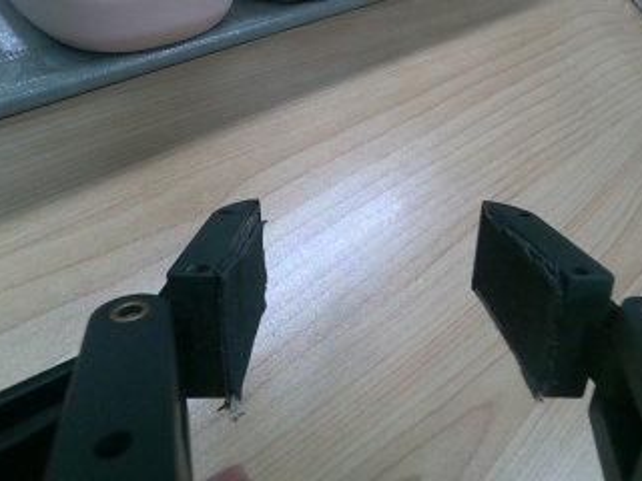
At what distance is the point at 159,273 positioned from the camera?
6.27 inches

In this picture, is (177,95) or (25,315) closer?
(25,315)

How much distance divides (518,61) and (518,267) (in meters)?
0.23

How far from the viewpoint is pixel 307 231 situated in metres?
0.18

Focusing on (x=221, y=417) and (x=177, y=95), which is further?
(x=177, y=95)

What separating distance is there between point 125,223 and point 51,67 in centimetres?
7.8

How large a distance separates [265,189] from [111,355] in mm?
125

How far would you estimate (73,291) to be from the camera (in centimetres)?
15.1

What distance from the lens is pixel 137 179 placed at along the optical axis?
0.574 ft

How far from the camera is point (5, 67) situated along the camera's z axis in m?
0.18

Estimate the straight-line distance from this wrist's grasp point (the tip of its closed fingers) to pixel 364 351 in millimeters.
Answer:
70

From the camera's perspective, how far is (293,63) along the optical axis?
22.3 cm

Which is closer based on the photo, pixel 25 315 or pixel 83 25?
pixel 25 315

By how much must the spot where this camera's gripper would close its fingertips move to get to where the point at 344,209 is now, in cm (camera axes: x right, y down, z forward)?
(0.0, -0.9, 8.0)

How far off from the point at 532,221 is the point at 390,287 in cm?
8.5

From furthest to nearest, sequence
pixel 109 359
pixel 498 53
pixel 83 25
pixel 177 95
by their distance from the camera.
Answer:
pixel 498 53 > pixel 177 95 > pixel 83 25 > pixel 109 359

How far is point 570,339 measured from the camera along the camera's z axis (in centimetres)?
7.7

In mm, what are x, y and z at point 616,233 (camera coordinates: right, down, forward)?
(151, -4, 214)

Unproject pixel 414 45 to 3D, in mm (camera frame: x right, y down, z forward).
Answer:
(54, -114, 250)

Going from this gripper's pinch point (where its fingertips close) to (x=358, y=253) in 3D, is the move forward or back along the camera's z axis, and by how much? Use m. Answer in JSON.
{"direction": "forward", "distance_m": 0.071}

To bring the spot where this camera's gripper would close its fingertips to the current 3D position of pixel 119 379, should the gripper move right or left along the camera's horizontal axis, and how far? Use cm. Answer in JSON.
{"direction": "left", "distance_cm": 3.8}

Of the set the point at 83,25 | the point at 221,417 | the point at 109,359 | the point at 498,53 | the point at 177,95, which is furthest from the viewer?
the point at 498,53

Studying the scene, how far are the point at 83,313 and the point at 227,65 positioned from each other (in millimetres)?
132

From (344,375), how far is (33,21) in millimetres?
188

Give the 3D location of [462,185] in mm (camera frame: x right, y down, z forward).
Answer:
(69, -27, 208)

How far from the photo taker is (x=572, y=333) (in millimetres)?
77

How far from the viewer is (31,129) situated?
17.6cm
